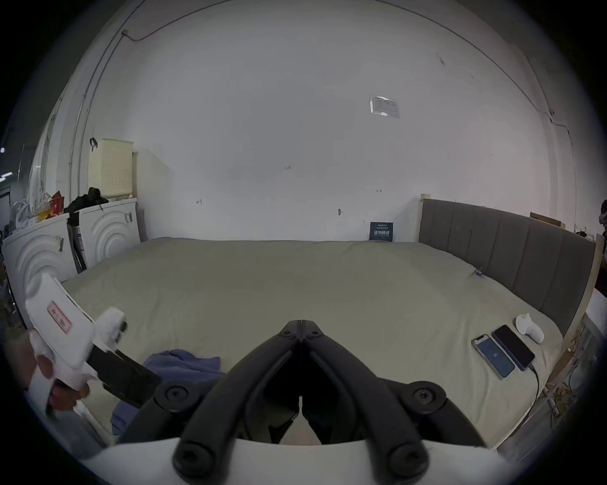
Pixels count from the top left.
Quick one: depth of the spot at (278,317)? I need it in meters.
Approximately 0.409 m.
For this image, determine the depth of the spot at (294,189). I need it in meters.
Approximately 1.099 m.
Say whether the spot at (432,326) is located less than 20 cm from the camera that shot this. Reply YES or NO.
NO.
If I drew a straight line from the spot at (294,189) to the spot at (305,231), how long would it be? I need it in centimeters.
Approximately 28.0 cm.
